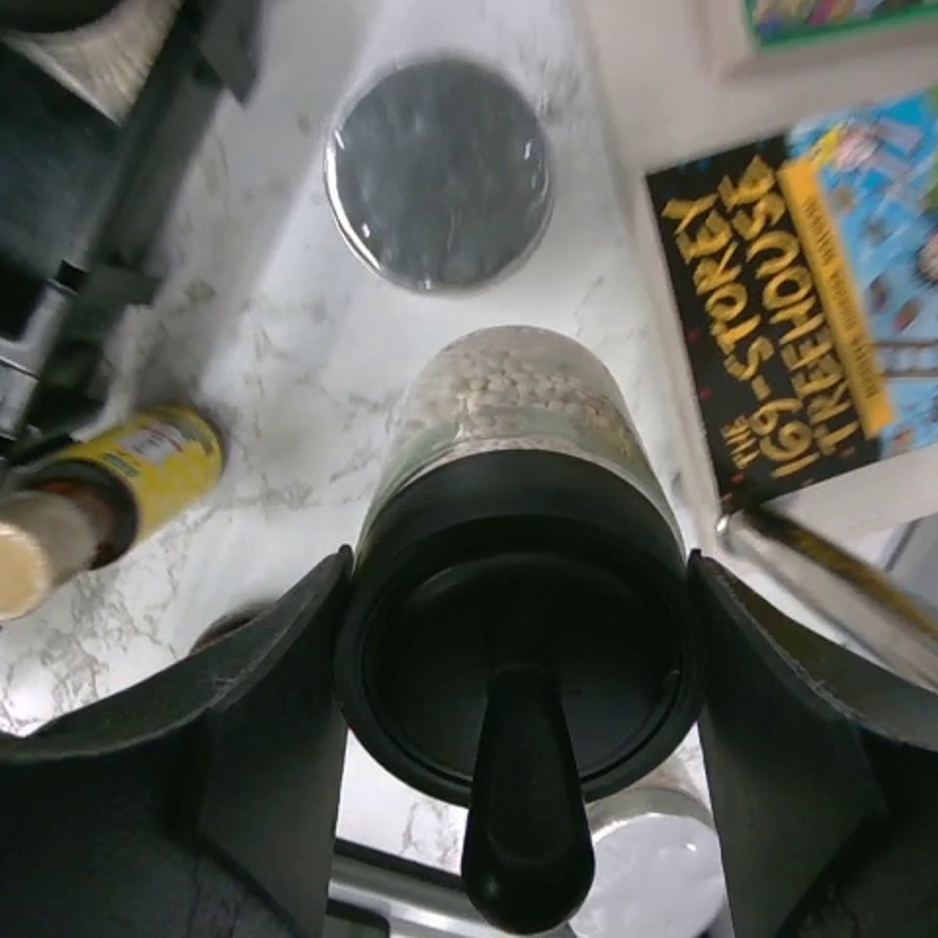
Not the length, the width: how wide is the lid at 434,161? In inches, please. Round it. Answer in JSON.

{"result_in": 2}

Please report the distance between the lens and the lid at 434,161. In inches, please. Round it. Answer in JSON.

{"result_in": 7}

